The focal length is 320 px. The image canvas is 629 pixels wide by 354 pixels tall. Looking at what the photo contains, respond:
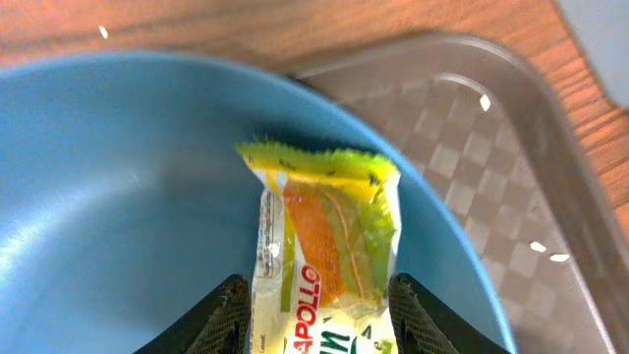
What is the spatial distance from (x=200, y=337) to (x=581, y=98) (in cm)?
19.6

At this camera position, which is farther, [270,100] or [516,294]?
[516,294]

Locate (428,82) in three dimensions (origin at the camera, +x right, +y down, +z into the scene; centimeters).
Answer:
(5.3, -4.5, 15.1)

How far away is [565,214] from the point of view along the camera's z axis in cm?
14.5

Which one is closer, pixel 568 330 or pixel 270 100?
pixel 270 100

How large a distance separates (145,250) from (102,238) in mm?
17

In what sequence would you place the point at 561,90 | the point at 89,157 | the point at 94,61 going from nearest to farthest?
the point at 94,61 → the point at 89,157 → the point at 561,90

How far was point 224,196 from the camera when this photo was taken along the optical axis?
0.128 m

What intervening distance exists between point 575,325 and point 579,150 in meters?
0.078

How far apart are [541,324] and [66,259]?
19.4cm

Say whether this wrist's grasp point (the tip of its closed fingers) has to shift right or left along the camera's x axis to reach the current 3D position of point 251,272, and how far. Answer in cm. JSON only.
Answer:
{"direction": "left", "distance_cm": 2.5}

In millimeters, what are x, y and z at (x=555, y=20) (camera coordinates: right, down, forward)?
(125, -83, 166)

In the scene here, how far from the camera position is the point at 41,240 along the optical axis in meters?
0.116

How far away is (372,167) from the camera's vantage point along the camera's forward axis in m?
0.090

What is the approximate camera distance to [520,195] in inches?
5.73

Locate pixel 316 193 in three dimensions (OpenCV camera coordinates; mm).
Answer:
(0, 5, 104)

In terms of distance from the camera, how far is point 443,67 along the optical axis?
0.152m

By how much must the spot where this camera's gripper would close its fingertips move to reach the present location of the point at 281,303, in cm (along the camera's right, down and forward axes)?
(-1.1, 0.9, 1.2)

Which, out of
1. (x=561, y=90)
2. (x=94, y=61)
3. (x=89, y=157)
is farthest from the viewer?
(x=561, y=90)

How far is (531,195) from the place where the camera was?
0.479 ft

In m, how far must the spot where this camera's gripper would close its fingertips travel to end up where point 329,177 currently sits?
0.034

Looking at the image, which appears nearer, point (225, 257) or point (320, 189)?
point (320, 189)

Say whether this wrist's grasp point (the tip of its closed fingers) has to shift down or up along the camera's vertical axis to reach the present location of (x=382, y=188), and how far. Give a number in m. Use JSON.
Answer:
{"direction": "up", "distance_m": 0.031}

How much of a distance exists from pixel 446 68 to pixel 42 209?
0.583 ft

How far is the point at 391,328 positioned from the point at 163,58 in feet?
0.344

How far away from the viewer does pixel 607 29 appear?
0.152 m

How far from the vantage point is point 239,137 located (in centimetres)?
11.4
